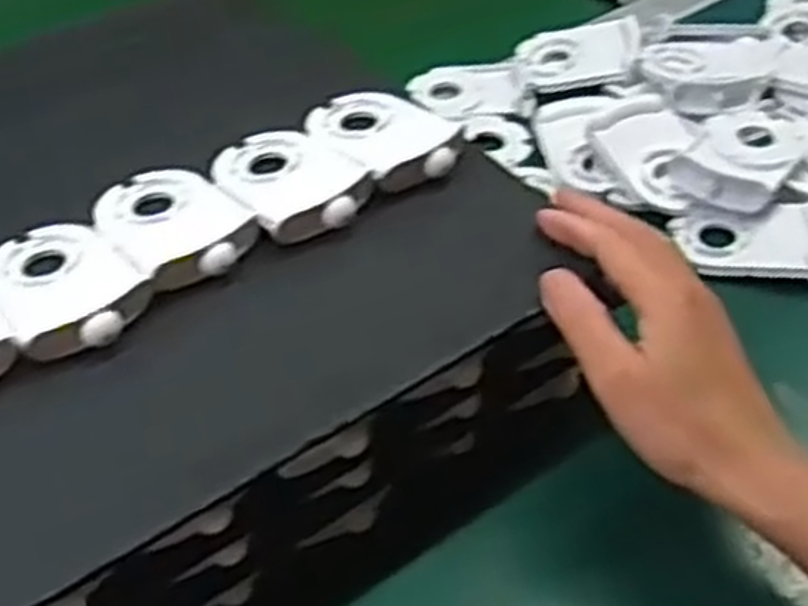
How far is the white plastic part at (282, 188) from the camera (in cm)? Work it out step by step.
Opposite edges: (250, 136), (343, 228)
Real size ≈ 6.4 cm
Apparent size = √((343 − 250)² + (228 − 136)²) = 131 px
Focal length ≈ 1110 px
Distance = focal length × real size / apparent size = 1110 × 6.4 / 131 = 54.2 cm
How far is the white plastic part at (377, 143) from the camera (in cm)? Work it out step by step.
Opposite edges: (340, 96), (441, 178)
Real size ≈ 6.8 cm
Apparent size = √((441 − 340)² + (178 − 96)²) = 130 px
Distance = focal length × real size / apparent size = 1110 × 6.8 / 130 = 58.1 cm
